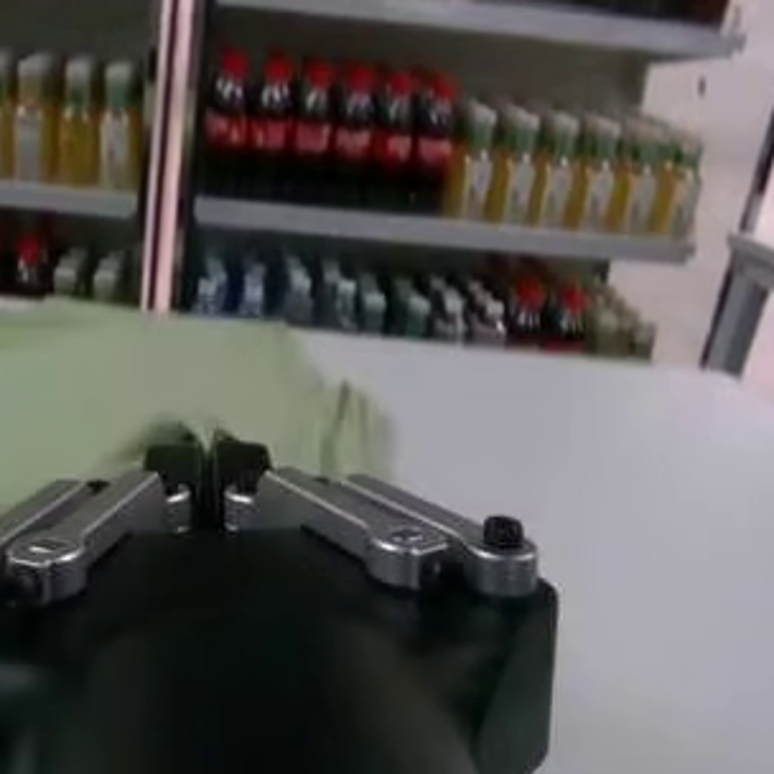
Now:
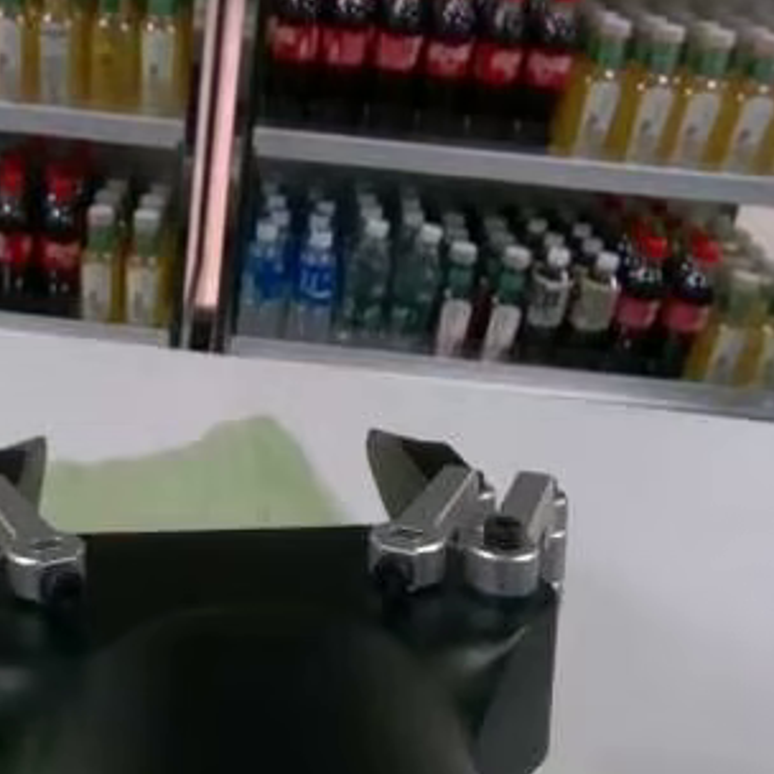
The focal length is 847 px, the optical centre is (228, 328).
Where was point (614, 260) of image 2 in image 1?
[500, 308]
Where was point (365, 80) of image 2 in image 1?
[287, 160]
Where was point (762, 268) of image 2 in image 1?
[623, 314]
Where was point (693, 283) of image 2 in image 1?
[566, 326]
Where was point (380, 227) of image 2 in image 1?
[304, 284]
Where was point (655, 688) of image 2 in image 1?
[426, 453]
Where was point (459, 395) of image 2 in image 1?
[332, 337]
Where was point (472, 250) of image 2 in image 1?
[382, 301]
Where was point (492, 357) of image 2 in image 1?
hidden
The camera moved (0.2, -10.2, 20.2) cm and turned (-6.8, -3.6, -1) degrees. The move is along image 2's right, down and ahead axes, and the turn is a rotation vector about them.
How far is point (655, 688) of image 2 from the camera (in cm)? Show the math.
In image 1: (426, 453)
Lens distortion: small
With the camera's turn undone = (426, 453) rotated by (6.8, 3.6, 1) degrees = (479, 357)
Shift in y = 357 - 688 = -331 px
Pixels from centre = 357 - 328 = 29 px
Depth = (focal length · move down - pixels from centre · move ahead) / shift = (847 · (-10.2) - 29 · 20.2) / (-331) = (-8639.4 - 585.8) / (-331) = -9225.2 / (-331) = 27.9 cm
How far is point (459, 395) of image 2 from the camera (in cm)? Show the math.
In image 1: (332, 337)
Lens distortion: small
With the camera's turn undone = (332, 337) rotated by (6.8, 3.6, 1) degrees = (388, 238)
Shift in y = 238 - 395 = -157 px
Pixels from centre = 238 - 328 = -90 px
Depth = (focal length · move down - pixels from centre · move ahead) / shift = (847 · (-10.2) - (-90) · 20.2) / (-157) = (-8639.4 - (-1818)) / (-157) = -6821.4 / (-157) = 43.4 cm
